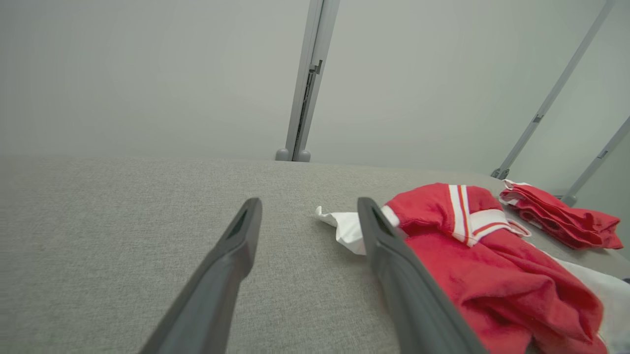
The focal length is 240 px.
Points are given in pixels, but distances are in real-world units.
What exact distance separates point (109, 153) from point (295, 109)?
1.601 ft

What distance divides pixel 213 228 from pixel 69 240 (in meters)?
0.113

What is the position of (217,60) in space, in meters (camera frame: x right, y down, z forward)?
(-0.229, -0.297, 0.553)

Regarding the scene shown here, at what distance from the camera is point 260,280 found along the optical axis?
0.642 feet

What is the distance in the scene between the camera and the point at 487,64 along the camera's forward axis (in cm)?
76.3

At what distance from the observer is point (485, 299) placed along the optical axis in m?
0.185

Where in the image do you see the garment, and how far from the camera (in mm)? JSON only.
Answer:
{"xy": [352, 232], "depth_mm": 219}

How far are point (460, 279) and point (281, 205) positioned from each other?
189 millimetres

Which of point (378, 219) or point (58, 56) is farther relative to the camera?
point (58, 56)

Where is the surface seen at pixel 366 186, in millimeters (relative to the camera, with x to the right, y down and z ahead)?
(80, -2, 382)

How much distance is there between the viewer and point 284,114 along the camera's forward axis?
26.46 inches

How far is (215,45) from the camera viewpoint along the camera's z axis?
0.537m

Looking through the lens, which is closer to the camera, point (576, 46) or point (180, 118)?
point (180, 118)

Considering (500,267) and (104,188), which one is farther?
(104,188)

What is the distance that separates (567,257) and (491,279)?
0.276 m

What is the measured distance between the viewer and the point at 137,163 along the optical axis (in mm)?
311

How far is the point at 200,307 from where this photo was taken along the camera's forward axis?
0.198 ft

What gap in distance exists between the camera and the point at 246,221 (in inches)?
3.46
